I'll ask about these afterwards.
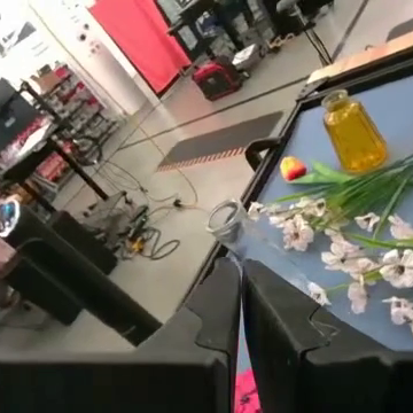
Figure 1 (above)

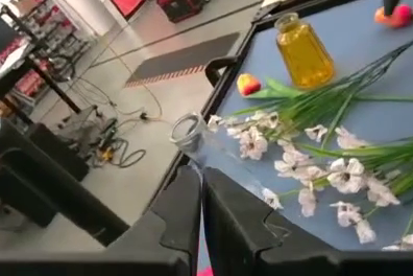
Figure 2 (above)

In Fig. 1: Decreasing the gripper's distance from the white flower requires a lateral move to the right.
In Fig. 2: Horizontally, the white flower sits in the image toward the right.
